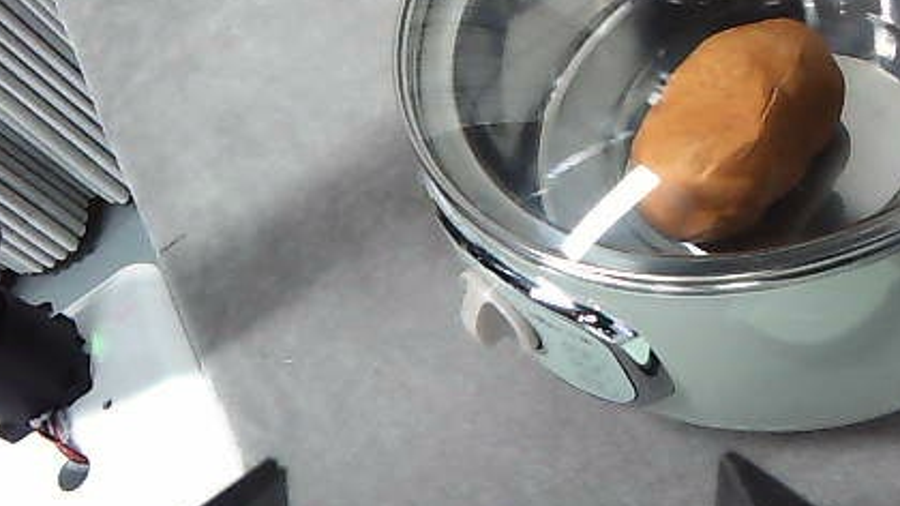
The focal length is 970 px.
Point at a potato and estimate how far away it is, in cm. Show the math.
Location: (740, 125)
Edge pixels: (661, 228), (809, 31)
Span in pixels = √((809 − 661)² + (228 − 31)²) = 246 px
Actual span ≈ 8.8 cm
Depth = focal length × actual span ÷ span in pixels = 970 × 8.8 ÷ 246 = 34.7 cm
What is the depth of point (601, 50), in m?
0.440
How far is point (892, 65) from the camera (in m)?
0.398
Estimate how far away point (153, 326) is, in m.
0.529
